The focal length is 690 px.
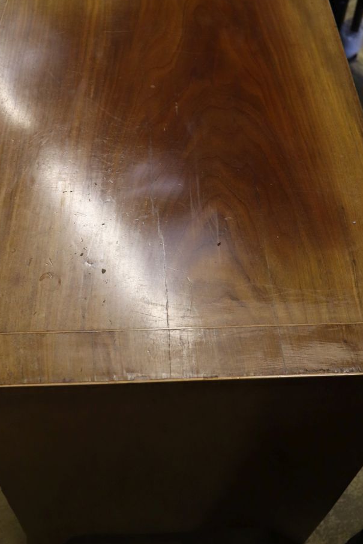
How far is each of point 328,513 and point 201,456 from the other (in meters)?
0.45

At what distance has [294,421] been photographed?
2.96 feet

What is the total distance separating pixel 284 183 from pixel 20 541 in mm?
878

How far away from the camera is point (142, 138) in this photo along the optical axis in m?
0.95

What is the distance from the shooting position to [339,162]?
947 millimetres

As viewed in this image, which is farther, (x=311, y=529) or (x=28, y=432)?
(x=311, y=529)

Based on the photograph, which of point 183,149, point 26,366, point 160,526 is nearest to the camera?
point 26,366

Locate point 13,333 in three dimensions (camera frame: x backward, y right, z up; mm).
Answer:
(-780, -189, -68)

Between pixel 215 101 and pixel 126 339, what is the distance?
1.34 feet

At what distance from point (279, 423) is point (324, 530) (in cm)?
60

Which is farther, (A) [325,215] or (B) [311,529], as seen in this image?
(B) [311,529]

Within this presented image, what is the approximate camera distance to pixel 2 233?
2.77 feet

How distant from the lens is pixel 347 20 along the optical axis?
2236mm

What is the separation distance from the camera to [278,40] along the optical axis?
1.09m

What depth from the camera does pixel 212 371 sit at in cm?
78

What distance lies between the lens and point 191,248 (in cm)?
85

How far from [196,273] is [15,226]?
9.2 inches

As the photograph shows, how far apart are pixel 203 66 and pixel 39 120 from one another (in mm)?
272

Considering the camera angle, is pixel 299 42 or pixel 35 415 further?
pixel 299 42

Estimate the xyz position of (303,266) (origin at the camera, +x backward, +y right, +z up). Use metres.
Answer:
(-0.84, 0.15, 0.01)

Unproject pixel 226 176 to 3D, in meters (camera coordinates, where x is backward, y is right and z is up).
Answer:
(-0.92, 0.06, 0.13)

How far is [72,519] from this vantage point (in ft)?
3.86

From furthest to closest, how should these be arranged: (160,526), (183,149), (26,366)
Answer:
(160,526)
(183,149)
(26,366)
